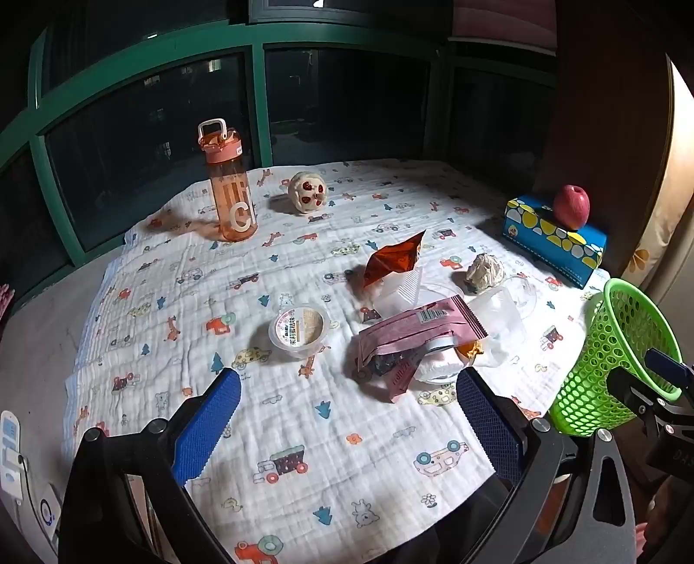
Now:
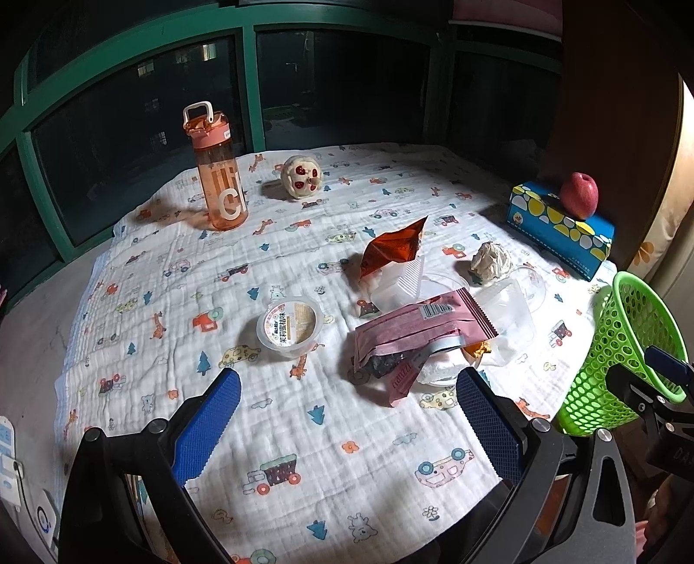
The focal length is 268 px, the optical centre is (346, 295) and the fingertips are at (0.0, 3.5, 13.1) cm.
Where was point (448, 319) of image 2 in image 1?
[442, 322]
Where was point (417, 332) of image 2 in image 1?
[414, 334]
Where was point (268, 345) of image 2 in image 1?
[280, 346]
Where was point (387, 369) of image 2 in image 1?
[388, 368]
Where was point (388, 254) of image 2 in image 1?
[389, 265]
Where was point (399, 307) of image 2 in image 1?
[399, 313]
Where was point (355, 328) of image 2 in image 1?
[358, 332]
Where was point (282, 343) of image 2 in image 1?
[292, 344]
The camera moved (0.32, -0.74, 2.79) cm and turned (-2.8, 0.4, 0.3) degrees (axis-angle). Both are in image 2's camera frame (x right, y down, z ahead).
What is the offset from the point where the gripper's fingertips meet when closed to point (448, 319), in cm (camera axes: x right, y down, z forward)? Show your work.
Match in image 1: (442, 322)
Lens distortion: small
Without the rotation = (442, 322) rotated by (2.8, -0.4, -0.3) degrees = (440, 308)
Shift in y = 308 − 319 = -11 px
Pixels from centre = 308 − 295 = 13 px
Depth = (focal length × move down − pixels from centre × move ahead) ÷ shift = (268 × (-0.74) − 13 × 2.79) ÷ (-11) = (-198.32 − 36.27) ÷ (-11) = -234.59 ÷ (-11) = 21.3 cm
Right of the camera ≈ 8.6 cm
Down from the camera ≈ 2.0 cm
From the fingertips = (right, down, depth) − fingertips = (8.6, 2.0, 21.3) − (0.0, 3.5, 13.1) = (8.6, -1.5, 8.2) cm
Between the fingers? no
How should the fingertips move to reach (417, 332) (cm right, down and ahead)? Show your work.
Match in image 1: (414, 334)
Lens distortion: small
Without the rotation = (414, 334) rotated by (2.8, -0.4, -0.3) degrees = (412, 320)
Shift in y = 320 − 332 = -12 px
Pixels from centre = 320 − 295 = 25 px
Depth = (focal length × move down − pixels from centre × move ahead) ÷ shift = (268 × (-0.74) − 25 × 2.79) ÷ (-12) = (-198.32 − 69.75) ÷ (-12) = -268.07 ÷ (-12) = 22.3 cm
Right of the camera ≈ 6.2 cm
Down from the camera ≈ 3.2 cm
From the fingertips = (right, down, depth) − fingertips = (6.2, 3.2, 22.3) − (0.0, 3.5, 13.1) = (6.2, -0.3, 9.2) cm
Between the fingers? no
